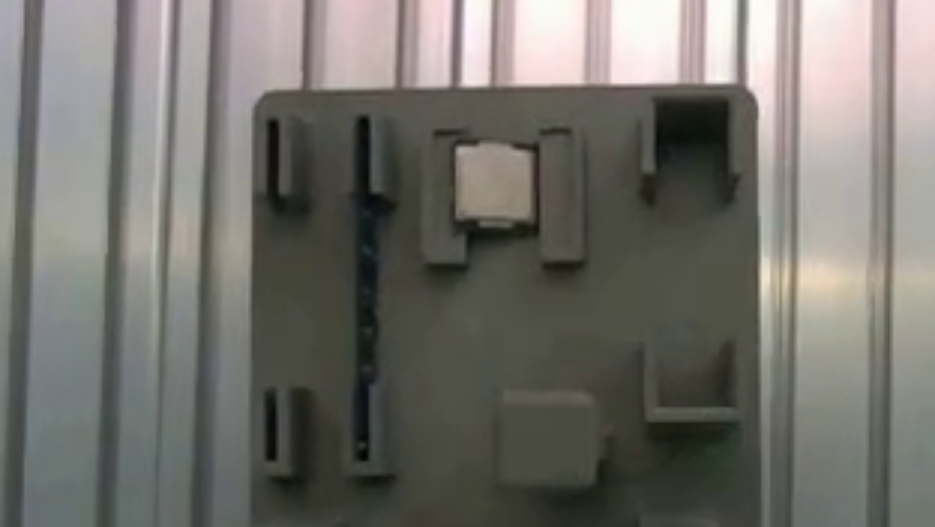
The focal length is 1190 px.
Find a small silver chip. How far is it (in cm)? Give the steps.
Location: (489, 169)
Edges: (494, 142), (494, 226)
Size in pixels = 226 - 142 = 84 px
Physical size ≈ 3.4 cm
Depth = focal length * physical size / size in pixels = 1190 * 3.4 / 84 = 48.2 cm
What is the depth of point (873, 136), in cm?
49.6
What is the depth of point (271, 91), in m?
0.47
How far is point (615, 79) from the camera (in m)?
0.50
